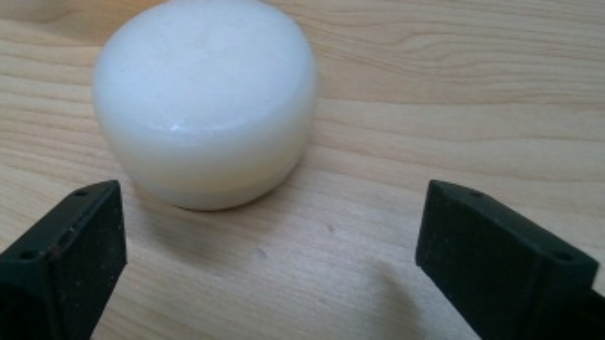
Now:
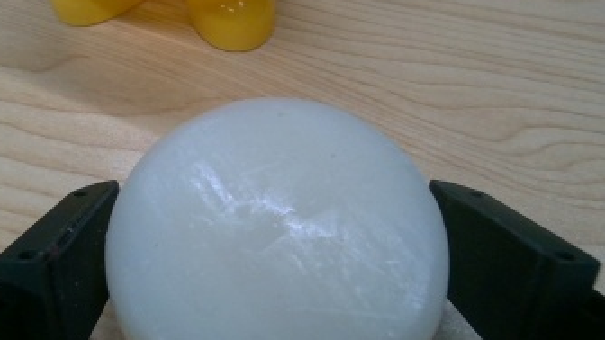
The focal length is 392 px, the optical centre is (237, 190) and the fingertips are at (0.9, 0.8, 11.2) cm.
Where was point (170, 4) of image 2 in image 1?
out of view
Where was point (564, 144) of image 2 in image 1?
[442, 44]
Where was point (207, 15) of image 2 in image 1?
out of view
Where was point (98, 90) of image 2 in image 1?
[91, 31]
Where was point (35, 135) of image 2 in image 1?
[43, 63]
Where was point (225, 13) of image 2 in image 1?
out of view
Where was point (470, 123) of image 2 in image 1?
[372, 34]
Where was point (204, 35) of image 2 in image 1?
out of view
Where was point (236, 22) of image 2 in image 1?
out of view
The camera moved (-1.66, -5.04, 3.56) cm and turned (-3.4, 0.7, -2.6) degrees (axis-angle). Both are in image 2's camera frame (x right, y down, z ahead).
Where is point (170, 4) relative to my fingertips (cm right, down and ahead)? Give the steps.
In image 1: out of view, so can't triangulate
Estimated depth ≈ 15.4 cm
Right of the camera = (x - centre x) * depth / focal length = (170 - 237) * 15.4 / 392 = -2.6 cm
Down from the camera = (y - centre y) * depth / focal length = (4 - 190) * 15.4 / 392 = -7.3 cm
From the fingertips = (right, down, depth) - fingertips = (-2.6, -7.3, 15.4) - (0.9, 0.8, 11.2) = (-3.5, -8.1, 4.2) cm
Between the fingers? no
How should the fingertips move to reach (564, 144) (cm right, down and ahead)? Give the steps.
In image 1: (442, 44)
Lens distortion: small
With the camera's turn undone = (442, 44) rotated by (3.4, -0.7, 2.6) degrees = (448, 28)
Disparity in x = 448 - 564 = -116 px
Pixels from centre = 448 - 237 = 211 px
Depth = (focal length * move right - pixels from centre * move ahead) / disparity = (392 * (-1.66) - 211 * 3.56) / (-116) = (-650.72 - 751.16) / (-116) = -1401.88 / (-116) = 12.1 cm
Right of the camera = (x - centre x) * depth / focal length = (564 - 237) * 12.1 / 392 = 10.1 cm
Down from the camera = (y - centre y) * depth / focal length = (144 - 190) * 12.1 / 392 = -1.4 cm
From the fingertips = (right, down, depth) - fingertips = (10.1, -1.4, 12.1) - (0.9, 0.8, 11.2) = (9.2, -2.2, 0.9) cm
Between the fingers? no
